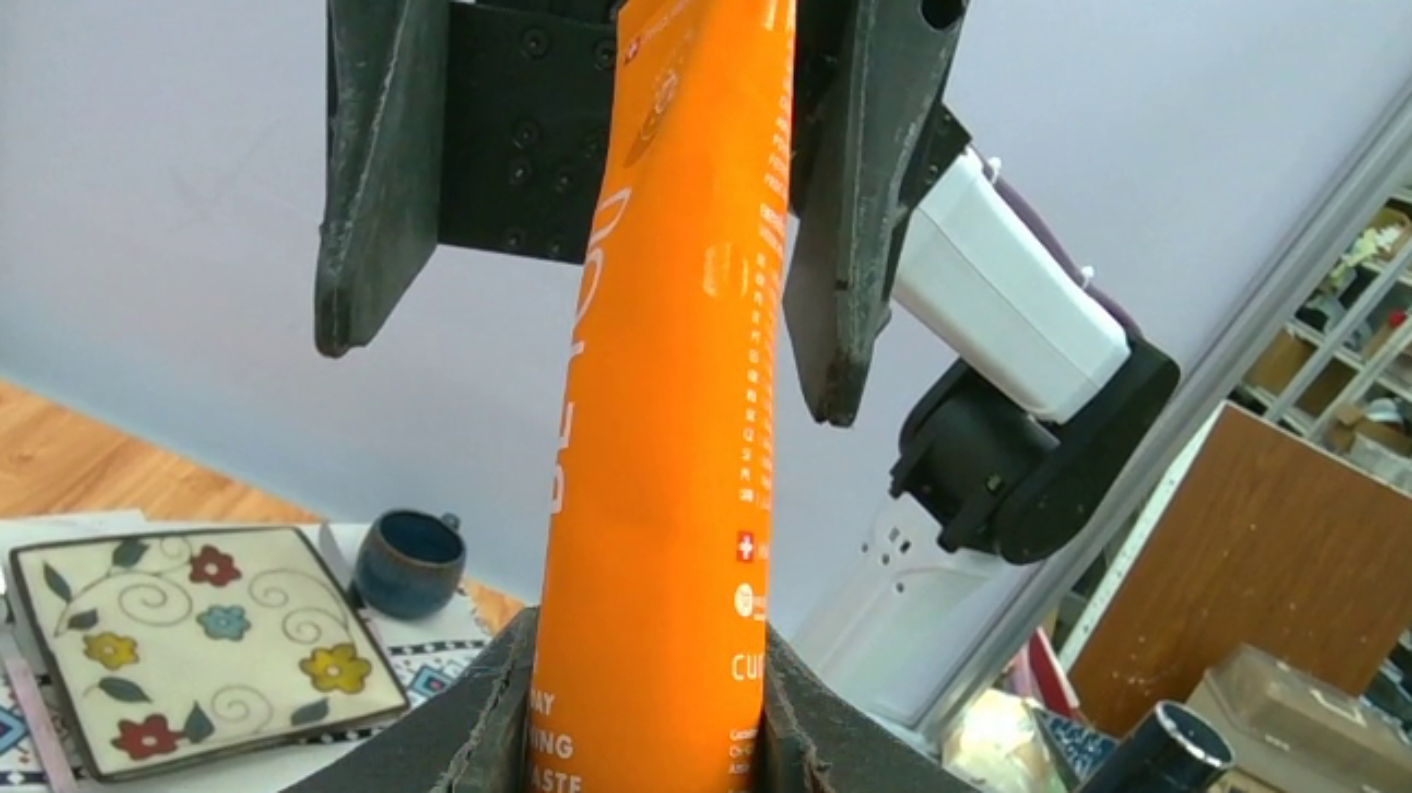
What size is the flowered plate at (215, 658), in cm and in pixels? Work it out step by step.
Real size: about 20.5 cm
Edge pixels: (50, 668), (347, 605)
Apparent size = sqrt((347 - 50)^2 + (668 - 605)^2) = 304 px
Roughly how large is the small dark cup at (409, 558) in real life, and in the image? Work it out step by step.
Real size: about 8.9 cm
Edge pixels: (404, 619), (414, 512)
Apparent size = sqrt((414 - 404)^2 + (619 - 512)^2) = 107 px
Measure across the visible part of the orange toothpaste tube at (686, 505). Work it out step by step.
Real size: about 2.3 cm
Edge pixels: (553, 501), (769, 509)
Apparent size = sqrt((769 - 553)^2 + (509 - 501)^2) = 216 px
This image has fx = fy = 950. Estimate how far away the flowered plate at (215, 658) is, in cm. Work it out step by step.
Distance from the camera = focal length * real size / apparent size = 950 * 20.5 / 304 = 64.1 cm
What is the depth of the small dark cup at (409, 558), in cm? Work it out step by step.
Distance from the camera = focal length * real size / apparent size = 950 * 8.9 / 107 = 79.0 cm
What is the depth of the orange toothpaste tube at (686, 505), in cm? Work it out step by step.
Distance from the camera = focal length * real size / apparent size = 950 * 2.3 / 216 = 10.1 cm
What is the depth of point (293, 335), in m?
0.84
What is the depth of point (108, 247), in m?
0.81
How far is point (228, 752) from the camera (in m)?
0.59
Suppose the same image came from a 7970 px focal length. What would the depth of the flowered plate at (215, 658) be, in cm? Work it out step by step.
Distance from the camera = focal length * real size / apparent size = 7970 * 20.5 / 304 = 537.5 cm
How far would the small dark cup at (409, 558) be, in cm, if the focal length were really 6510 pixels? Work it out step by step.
Distance from the camera = focal length * real size / apparent size = 6510 * 8.9 / 107 = 541.5 cm
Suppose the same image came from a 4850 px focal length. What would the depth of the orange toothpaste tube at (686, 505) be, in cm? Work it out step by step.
Distance from the camera = focal length * real size / apparent size = 4850 * 2.3 / 216 = 51.6 cm
